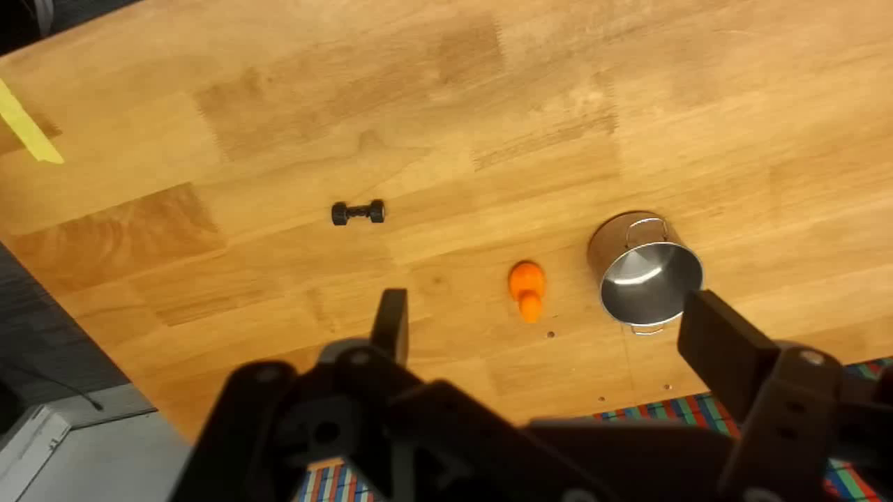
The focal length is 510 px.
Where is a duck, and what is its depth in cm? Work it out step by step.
Pixel: (526, 285)
Opposite edges: (526, 260), (526, 321)
Apparent span = 321 − 260 = 61 px
Actual span ≈ 6.4 cm
Distance = focal length × actual span / apparent span = 510 × 6.4 / 61 = 53.5 cm
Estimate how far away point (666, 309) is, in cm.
49.8
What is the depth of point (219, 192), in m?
0.50
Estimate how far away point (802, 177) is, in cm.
48.4
